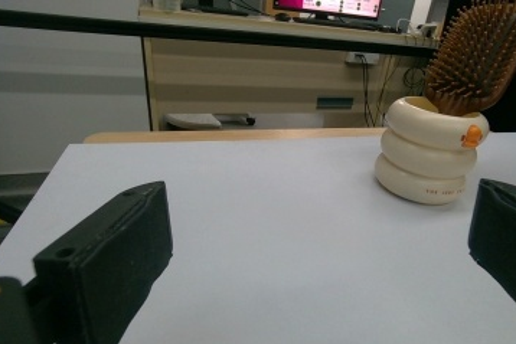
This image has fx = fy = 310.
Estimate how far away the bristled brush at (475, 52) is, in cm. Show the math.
Actual size ~ 8.2 cm
Edge pixels: (444, 36), (513, 72)
Size in pixels = sqrt((513 - 444)**2 + (72 - 36)**2) = 78 px
Distance = focal length * actual size / size in pixels = 310 * 8.2 / 78 = 32.6 cm
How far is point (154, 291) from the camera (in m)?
0.205
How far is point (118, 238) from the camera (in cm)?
6.5
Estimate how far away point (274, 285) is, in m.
0.220
